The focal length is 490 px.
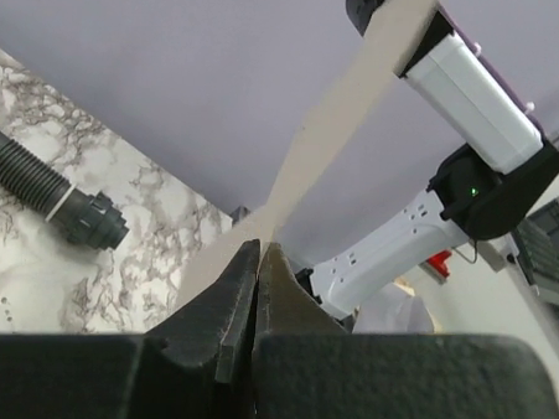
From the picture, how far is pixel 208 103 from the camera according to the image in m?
0.795

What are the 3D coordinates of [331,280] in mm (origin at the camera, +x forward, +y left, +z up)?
(622, -66, -90)

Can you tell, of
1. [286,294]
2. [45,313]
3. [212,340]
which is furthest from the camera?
[45,313]

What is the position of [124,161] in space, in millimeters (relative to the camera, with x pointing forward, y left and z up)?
(752, 240, 74)

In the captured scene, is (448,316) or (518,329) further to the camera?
(448,316)

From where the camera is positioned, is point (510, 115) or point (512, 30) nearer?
point (510, 115)

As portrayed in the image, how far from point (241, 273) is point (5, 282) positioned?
0.457 metres

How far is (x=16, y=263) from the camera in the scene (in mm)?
506

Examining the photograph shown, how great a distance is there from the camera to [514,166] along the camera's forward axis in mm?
478

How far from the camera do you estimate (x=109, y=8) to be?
0.699 m

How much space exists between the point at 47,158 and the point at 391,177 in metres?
0.577

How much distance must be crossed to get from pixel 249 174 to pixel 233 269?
30.38 inches

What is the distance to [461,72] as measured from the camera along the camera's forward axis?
40.3cm

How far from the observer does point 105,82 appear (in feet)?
2.514

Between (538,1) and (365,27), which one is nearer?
(365,27)

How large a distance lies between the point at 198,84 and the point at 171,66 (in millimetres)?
51

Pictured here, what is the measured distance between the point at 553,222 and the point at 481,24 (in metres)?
2.228

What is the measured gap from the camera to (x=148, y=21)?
27.99 inches

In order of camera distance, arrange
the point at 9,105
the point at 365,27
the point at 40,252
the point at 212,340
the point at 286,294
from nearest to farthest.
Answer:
1. the point at 212,340
2. the point at 286,294
3. the point at 365,27
4. the point at 40,252
5. the point at 9,105

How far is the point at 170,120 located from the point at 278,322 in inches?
30.27

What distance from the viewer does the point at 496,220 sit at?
51.2 centimetres

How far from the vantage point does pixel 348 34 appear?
72.9 centimetres

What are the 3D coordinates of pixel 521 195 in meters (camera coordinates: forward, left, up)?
(0.493, -0.248, 0.015)
